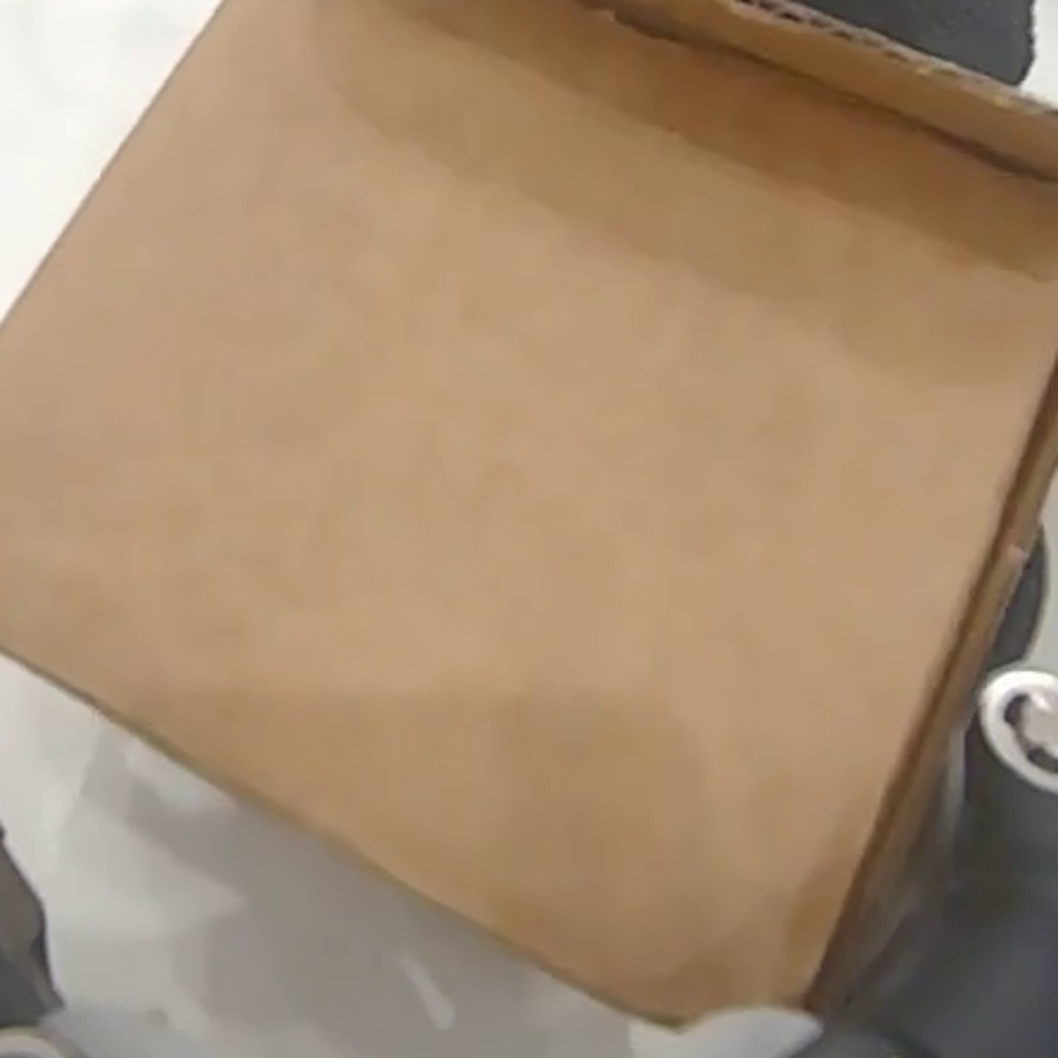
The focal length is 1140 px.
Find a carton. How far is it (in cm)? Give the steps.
Pixel: (518, 520)
Opposite edges: (72, 217), (990, 623)
Apparent span = √((990 − 72)² + (623 − 217)²) = 1004 px
Actual span ≈ 8.6 cm
Depth = focal length × actual span ÷ apparent span = 1140 × 8.6 ÷ 1004 = 9.8 cm
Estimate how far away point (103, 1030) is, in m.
0.06
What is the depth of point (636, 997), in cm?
8.4
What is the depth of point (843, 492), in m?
0.10
